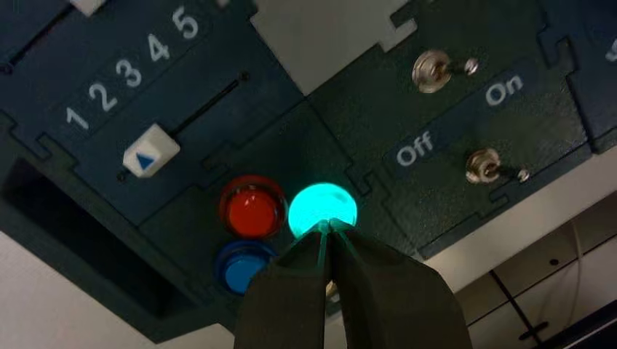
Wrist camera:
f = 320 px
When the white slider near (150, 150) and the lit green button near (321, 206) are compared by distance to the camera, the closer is the white slider.
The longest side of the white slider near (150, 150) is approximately 2.0 cm.
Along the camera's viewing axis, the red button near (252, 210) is 14.3 cm out.
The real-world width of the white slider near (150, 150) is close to 1.4 cm.
